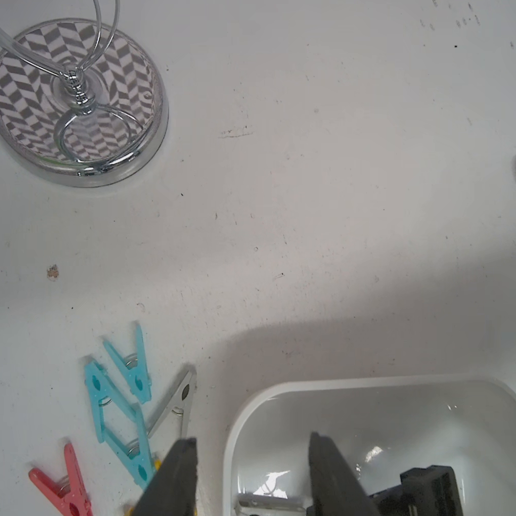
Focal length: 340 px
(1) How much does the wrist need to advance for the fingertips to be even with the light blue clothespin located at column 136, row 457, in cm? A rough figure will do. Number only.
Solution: 11
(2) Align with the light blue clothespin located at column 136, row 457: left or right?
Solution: left
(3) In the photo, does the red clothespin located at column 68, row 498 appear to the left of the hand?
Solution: Yes.
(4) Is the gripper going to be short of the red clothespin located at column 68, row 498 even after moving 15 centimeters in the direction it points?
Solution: No.
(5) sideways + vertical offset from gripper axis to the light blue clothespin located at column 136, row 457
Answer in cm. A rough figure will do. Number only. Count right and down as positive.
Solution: (-7, 17)
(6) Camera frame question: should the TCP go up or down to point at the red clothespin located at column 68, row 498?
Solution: down
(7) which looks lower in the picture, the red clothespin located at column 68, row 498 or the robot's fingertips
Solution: The red clothespin located at column 68, row 498.
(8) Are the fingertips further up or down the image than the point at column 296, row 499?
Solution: Up.
